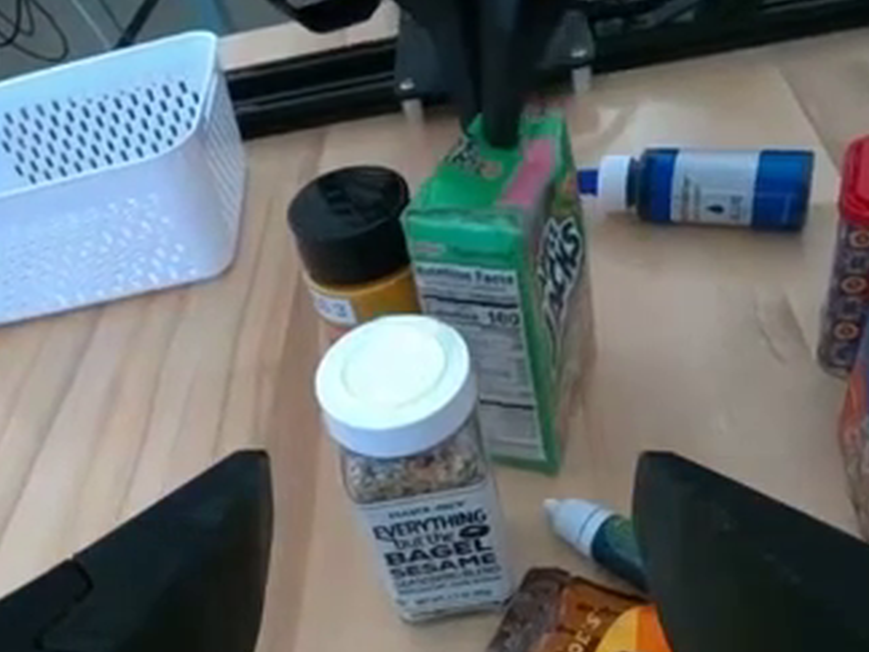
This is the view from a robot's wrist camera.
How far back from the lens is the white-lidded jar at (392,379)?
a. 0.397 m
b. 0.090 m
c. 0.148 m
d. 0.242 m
d
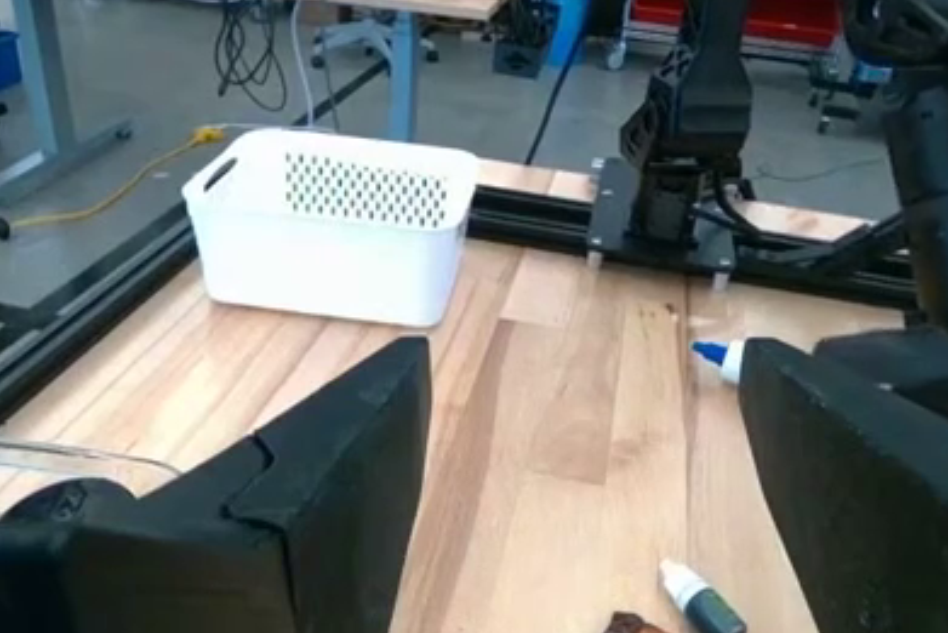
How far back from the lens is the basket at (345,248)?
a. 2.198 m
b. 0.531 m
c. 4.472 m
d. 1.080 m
b
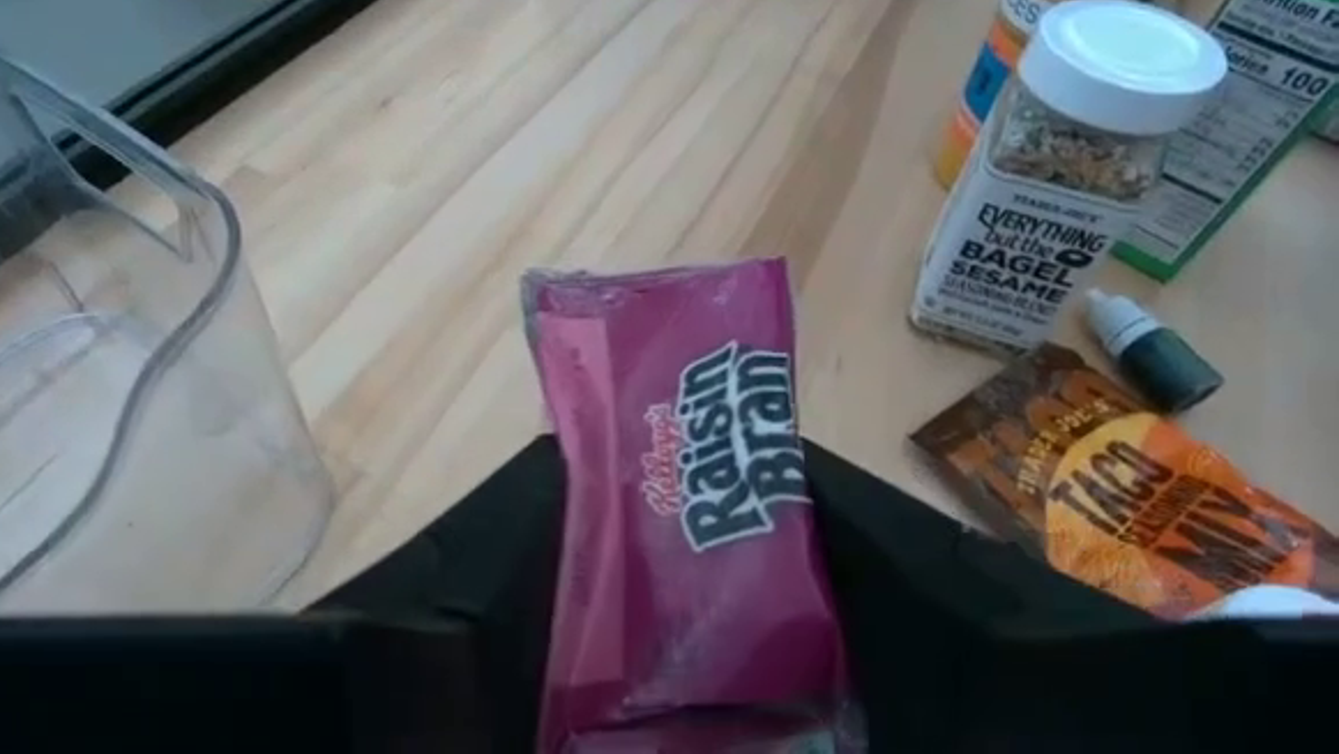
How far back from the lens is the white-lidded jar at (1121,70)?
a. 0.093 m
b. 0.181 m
b
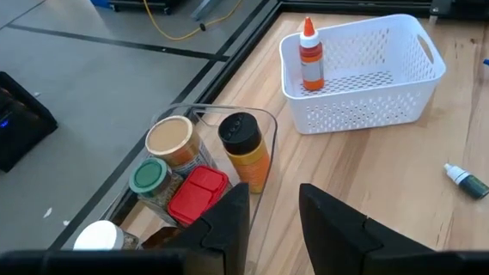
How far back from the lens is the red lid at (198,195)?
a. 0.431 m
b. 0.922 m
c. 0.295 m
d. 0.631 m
c
